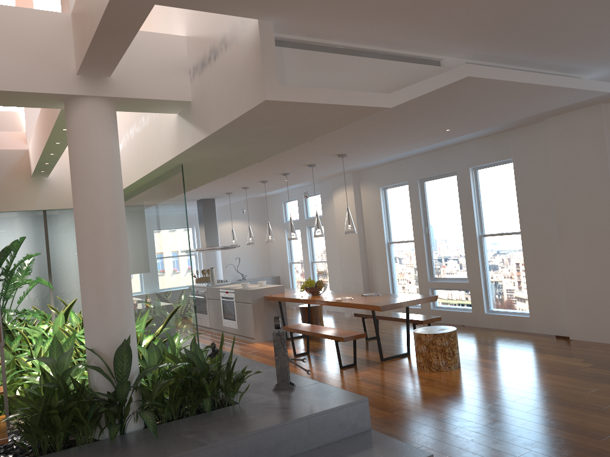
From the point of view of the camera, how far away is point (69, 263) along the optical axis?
7.34 m

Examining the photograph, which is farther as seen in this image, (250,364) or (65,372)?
(250,364)

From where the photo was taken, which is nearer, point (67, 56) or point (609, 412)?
point (67, 56)

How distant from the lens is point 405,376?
545 centimetres

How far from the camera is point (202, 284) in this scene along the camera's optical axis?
33.6ft

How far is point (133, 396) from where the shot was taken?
349 cm

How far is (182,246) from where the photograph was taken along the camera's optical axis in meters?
4.68

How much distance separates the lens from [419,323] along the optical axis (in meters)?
6.55

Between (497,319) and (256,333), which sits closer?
(497,319)

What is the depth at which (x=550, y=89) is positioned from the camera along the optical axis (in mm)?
4291

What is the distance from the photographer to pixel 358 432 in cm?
360

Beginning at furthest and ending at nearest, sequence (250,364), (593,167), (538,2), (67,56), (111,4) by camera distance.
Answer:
(593,167), (250,364), (67,56), (538,2), (111,4)

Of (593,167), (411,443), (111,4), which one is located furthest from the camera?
(593,167)

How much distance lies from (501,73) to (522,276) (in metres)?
4.03

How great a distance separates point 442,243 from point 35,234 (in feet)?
19.5

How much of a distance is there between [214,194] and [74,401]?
262 inches

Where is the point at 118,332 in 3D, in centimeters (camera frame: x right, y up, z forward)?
(-122, -68, 345)

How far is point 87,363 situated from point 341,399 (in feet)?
5.63

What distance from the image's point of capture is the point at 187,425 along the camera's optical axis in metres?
3.43

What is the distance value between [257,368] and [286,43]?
9.72 ft

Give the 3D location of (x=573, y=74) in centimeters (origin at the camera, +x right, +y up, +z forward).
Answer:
(232, 134, 457)

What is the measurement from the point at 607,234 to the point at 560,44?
119 inches

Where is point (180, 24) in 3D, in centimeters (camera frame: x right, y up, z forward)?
(-92, 151, 390)
